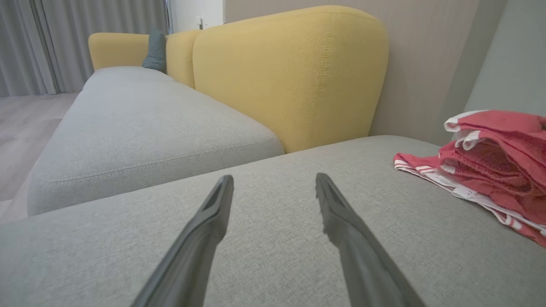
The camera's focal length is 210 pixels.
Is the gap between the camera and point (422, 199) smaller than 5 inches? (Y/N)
N.
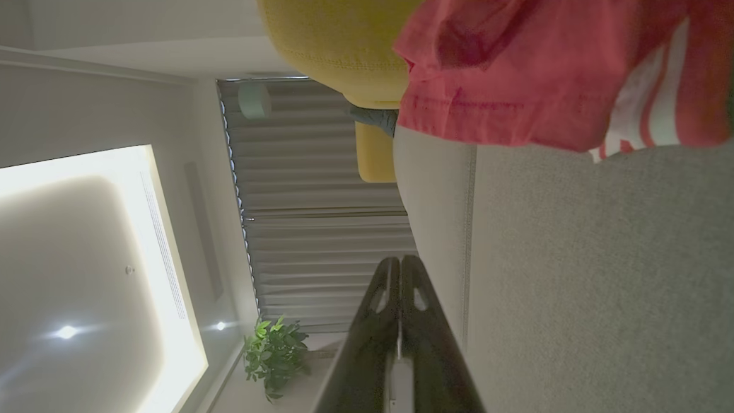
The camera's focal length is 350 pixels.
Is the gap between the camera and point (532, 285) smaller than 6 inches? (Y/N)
N.
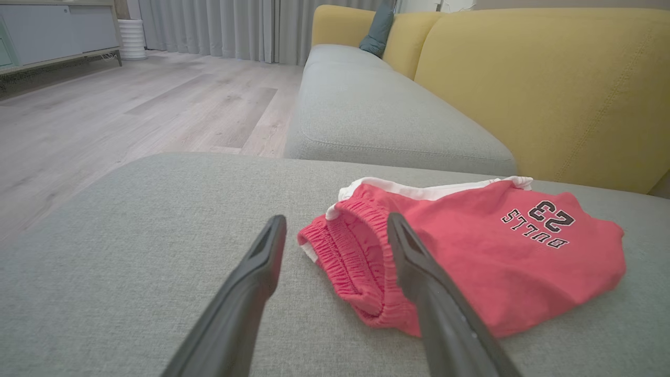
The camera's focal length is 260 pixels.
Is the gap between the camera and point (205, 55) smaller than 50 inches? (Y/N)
N.
